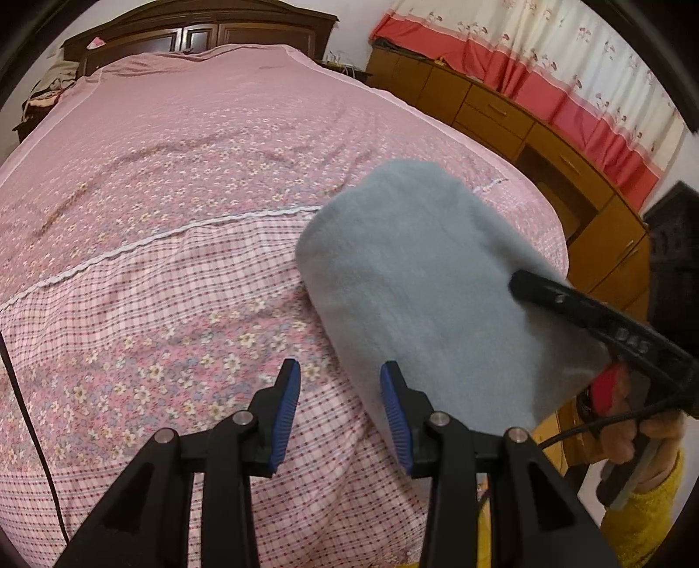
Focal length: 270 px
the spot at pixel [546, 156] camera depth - 98.8 cm
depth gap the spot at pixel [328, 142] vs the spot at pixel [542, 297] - 21.3 cm
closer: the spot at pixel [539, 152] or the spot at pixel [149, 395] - the spot at pixel [149, 395]
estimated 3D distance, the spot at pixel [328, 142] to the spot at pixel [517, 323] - 34.2 cm
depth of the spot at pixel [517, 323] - 13.9 cm
